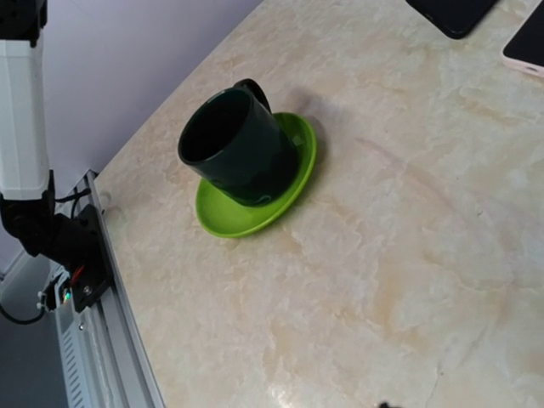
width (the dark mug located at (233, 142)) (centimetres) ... 8.4
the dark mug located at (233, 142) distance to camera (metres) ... 0.353
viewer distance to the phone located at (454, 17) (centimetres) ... 39.1
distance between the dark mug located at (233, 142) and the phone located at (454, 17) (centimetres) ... 25.5
